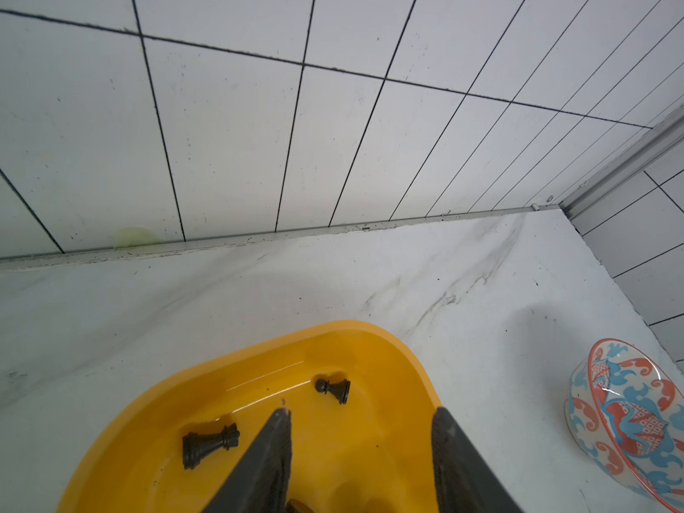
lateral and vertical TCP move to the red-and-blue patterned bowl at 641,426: 10.3 in to the right / 6.3 in down
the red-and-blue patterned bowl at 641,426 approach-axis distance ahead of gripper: 4.2 in
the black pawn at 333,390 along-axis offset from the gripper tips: 3.0 in
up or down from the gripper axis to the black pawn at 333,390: down
